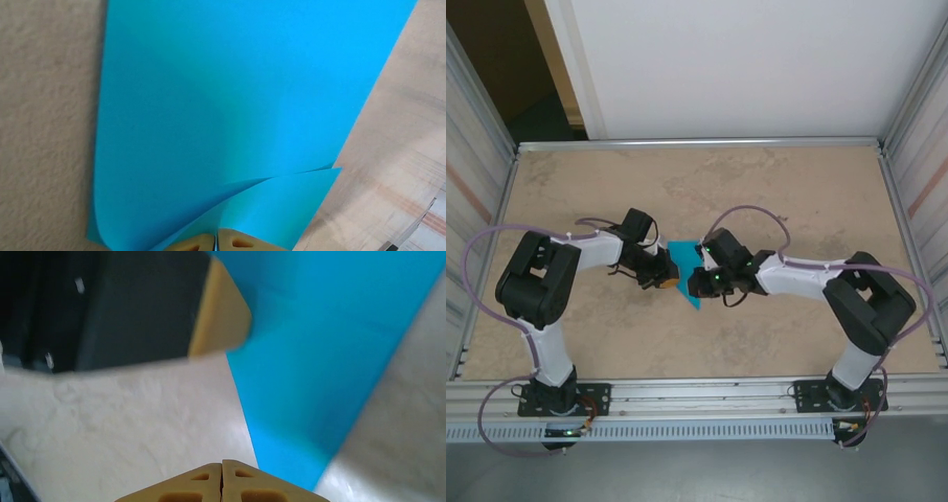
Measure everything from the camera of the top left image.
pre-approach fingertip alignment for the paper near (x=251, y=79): right: 1cm; up: 5cm
